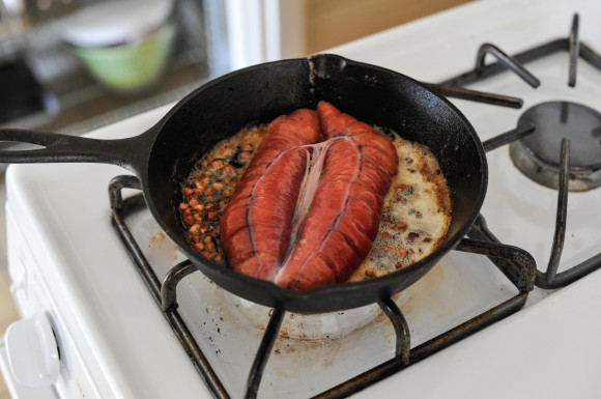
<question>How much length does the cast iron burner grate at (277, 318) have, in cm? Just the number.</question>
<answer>27.0</answer>
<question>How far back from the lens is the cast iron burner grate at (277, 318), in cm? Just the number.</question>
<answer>66.7</answer>
